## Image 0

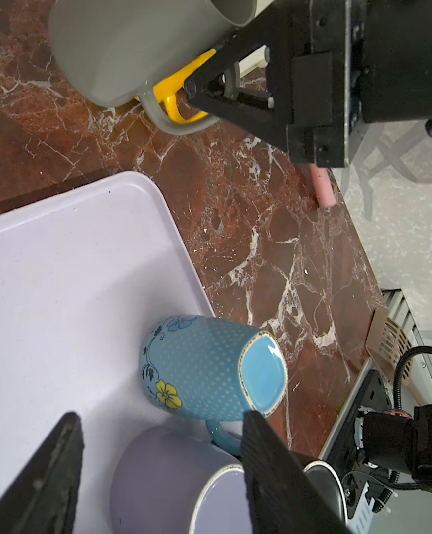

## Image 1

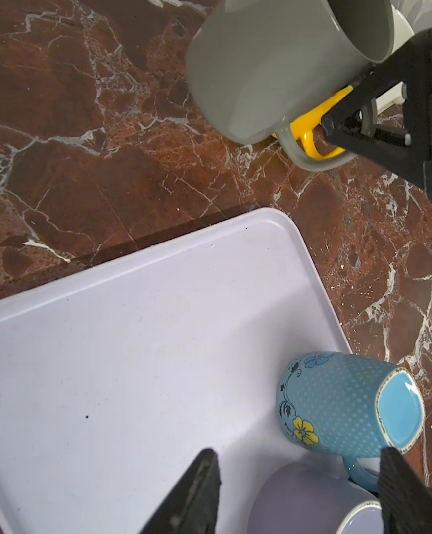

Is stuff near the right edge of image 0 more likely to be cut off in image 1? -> Yes.
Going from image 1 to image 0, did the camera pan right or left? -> Right.
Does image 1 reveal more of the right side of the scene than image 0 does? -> No.
